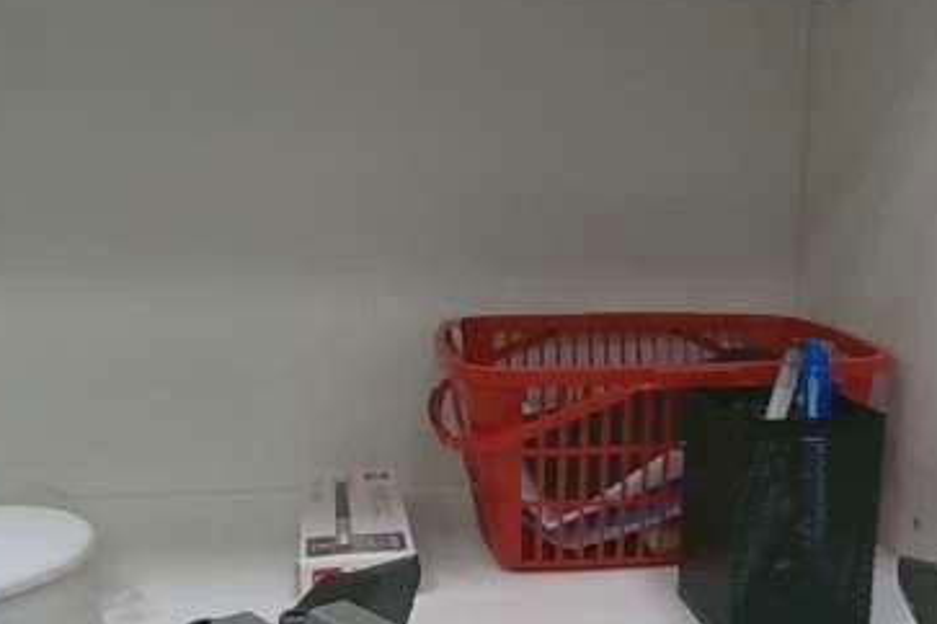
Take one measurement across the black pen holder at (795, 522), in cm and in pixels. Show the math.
Actual size ≈ 8.9 cm
Edge pixels: (685, 521), (876, 524)
Apparent size = √((876 − 685)² + (524 − 521)²) = 191 px
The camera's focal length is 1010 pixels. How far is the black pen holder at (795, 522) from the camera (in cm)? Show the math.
Distance = focal length × actual size / apparent size = 1010 × 8.9 / 191 = 47.1 cm
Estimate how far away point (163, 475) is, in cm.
64.5
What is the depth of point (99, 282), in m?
0.620
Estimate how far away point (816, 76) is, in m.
0.676
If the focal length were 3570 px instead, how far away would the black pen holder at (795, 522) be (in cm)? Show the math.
Distance = focal length × actual size / apparent size = 3570 × 8.9 / 191 = 166.4 cm
